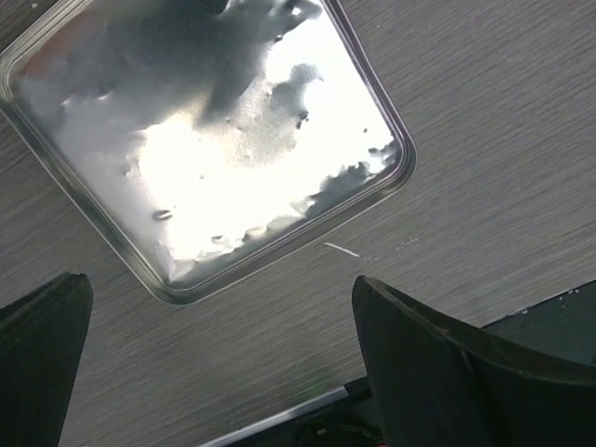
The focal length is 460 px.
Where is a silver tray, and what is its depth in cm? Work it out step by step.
Pixel: (198, 94)
Endpoints: (58, 183), (345, 19)
Size in pixels = sqrt((345 - 58)^2 + (183 - 19)^2) = 331 px
Actual size ≈ 19.0 cm
Distance from the camera = focal length * actual size / size in pixels = 460 * 19.0 / 331 = 26.4 cm
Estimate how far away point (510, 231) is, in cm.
27.9
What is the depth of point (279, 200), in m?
0.281
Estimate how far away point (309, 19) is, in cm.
23.8
